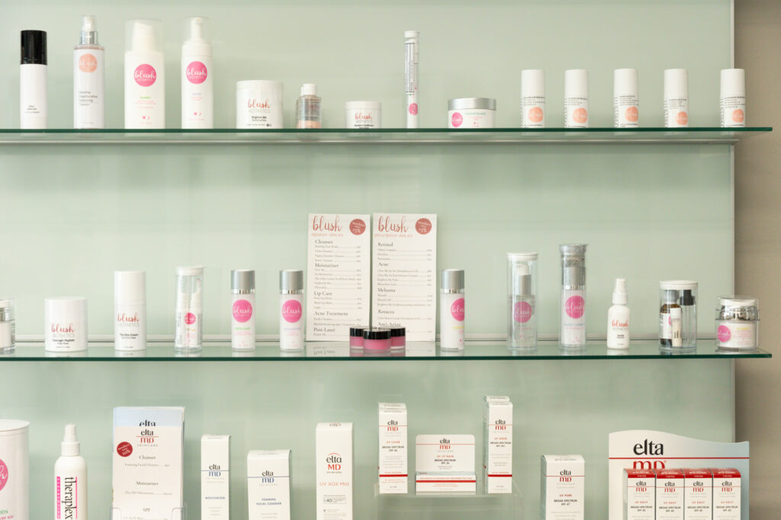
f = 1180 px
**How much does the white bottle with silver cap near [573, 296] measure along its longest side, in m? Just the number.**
0.16

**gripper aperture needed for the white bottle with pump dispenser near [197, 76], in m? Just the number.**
0.05

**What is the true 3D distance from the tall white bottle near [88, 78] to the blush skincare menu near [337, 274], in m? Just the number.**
0.50

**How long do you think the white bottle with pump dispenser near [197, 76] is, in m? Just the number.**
0.17

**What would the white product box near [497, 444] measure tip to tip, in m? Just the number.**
0.15

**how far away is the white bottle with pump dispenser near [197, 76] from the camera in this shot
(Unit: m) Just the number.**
1.83

